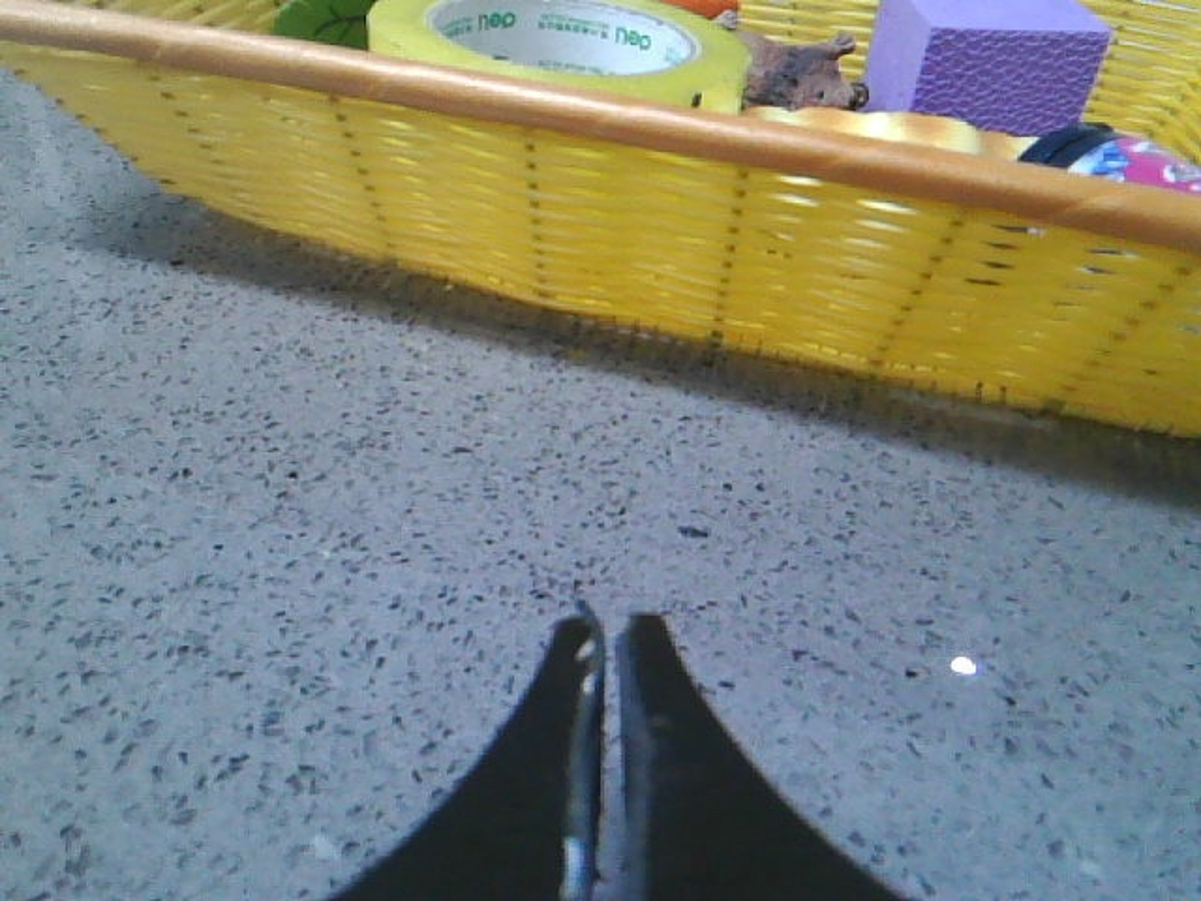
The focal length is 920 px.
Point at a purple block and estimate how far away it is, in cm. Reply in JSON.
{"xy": [986, 64], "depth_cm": 30.4}
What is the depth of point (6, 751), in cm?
13.7
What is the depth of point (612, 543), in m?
0.184
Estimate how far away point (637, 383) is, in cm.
23.0
